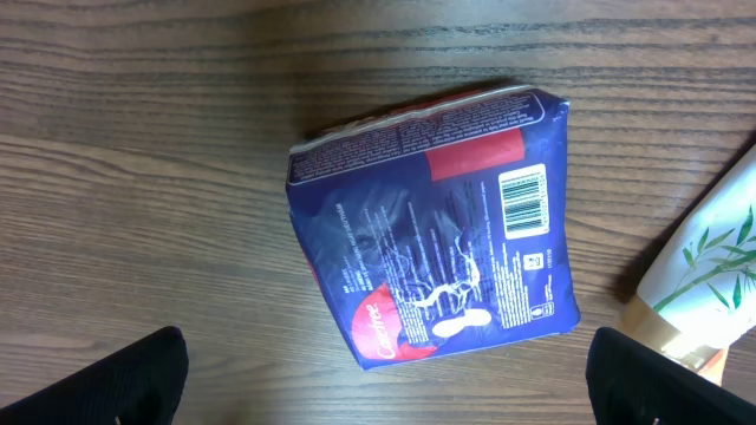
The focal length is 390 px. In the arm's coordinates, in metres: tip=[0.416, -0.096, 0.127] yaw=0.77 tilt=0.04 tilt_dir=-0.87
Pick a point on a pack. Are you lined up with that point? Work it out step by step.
Pack: at (427, 187)
Going straight down, the gripper lands at: (378, 209)
Offset right in the image: about 0.019 m
Offset up in the image: about 0.011 m
Image right, in the arm's axes = (cos(yaw), sin(yaw)) = (cos(0.77), sin(0.77)) = (0.718, 0.696)
Image up, in the arm's axes = (-sin(yaw), cos(yaw)) = (-0.696, 0.718)
Move = offset right * image right + offset up * image up = 0.019 * (0.718, 0.696) + 0.011 * (-0.696, 0.718) = (0.006, 0.021) m
New position = tip + move = (0.416, -0.096) + (0.006, 0.021) = (0.422, -0.075) m
Length of the move = sqrt(0.006^2 + 0.021^2) = 0.022 m
Lined up (within 0.02 m)? 0.022 >= 0.02, so no
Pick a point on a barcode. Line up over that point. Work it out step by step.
Barcode: at (521, 182)
Going straight down, the gripper lands at: (378, 209)
Offset right in the image: about 0.057 m
Offset up in the image: about 0.013 m
Image right, in the arm's axes = (cos(yaw), sin(yaw)) = (cos(0.77), sin(0.77)) = (0.718, 0.696)
Image up, in the arm's axes = (-sin(yaw), cos(yaw)) = (-0.696, 0.718)
Move = offset right * image right + offset up * image up = 0.057 * (0.718, 0.696) + 0.013 * (-0.696, 0.718) = (0.032, 0.049) m
New position = tip + move = (0.416, -0.096) + (0.032, 0.049) = (0.448, -0.047) m
Length of the move = sqrt(0.032^2 + 0.049^2) = 0.059 m
Lined up before the move (within 0.02 m)? 0.059 >= 0.02, so no
